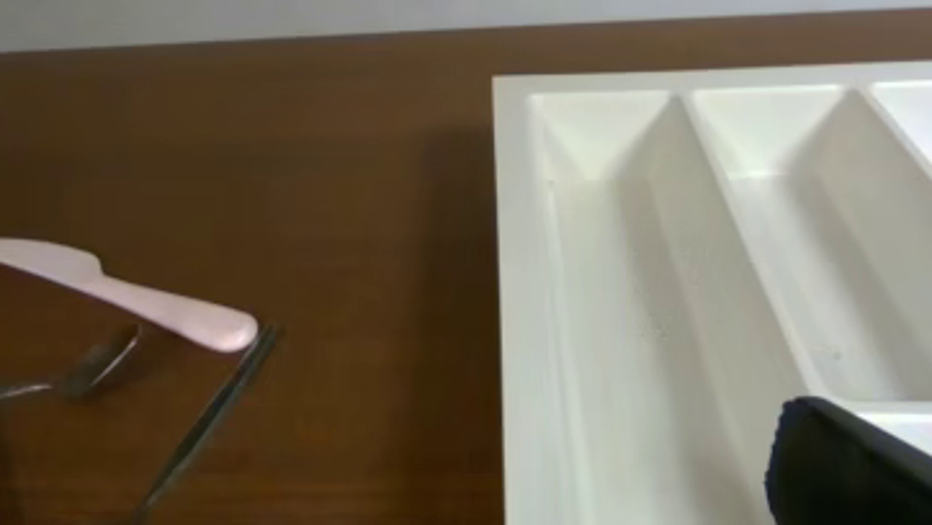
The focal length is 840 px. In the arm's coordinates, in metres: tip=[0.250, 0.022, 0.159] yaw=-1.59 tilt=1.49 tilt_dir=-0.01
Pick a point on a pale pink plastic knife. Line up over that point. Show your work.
Pale pink plastic knife: at (209, 325)
Where the gripper would land: below the picture
Offset right in the picture: about -0.087 m
Offset up in the picture: about 0.208 m
Picture right, in the arm's axes = (cos(yaw), sin(yaw)) = (cos(-1.59), sin(-1.59)) = (-0.019, -1.000)
Picture up, in the arm's axes = (-sin(yaw), cos(yaw)) = (1.000, -0.019)
Move = offset right * picture right + offset up * picture up = -0.087 * (-0.019, -1.000) + 0.208 * (1.000, -0.019) = (0.210, 0.083) m
Goal = tip + move = (0.250, 0.022) + (0.210, 0.083) = (0.460, 0.105) m
Distance to move = sqrt(0.210^2 + 0.083^2) = 0.226 m
Lined up before the move (within 0.02 m)? 0.226 >= 0.02, so no
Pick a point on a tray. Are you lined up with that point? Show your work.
Tray: at (889, 238)
Where the gripper would land: below the picture
Offset right in the picture: about 0.204 m
Offset up in the picture: about 0.219 m
Picture right, in the arm's axes = (cos(yaw), sin(yaw)) = (cos(-1.59), sin(-1.59)) = (-0.019, -1.000)
Picture up, in the arm's axes = (-sin(yaw), cos(yaw)) = (1.000, -0.019)
Move = offset right * picture right + offset up * picture up = 0.204 * (-0.019, -1.000) + 0.219 * (1.000, -0.019) = (0.215, -0.208) m
Goal = tip + move = (0.250, 0.022) + (0.215, -0.208) = (0.465, -0.186) m
Distance to move = sqrt(0.215^2 + (-0.208)^2) = 0.299 m
Lined up (within 0.02 m)? 0.299 >= 0.02, so no
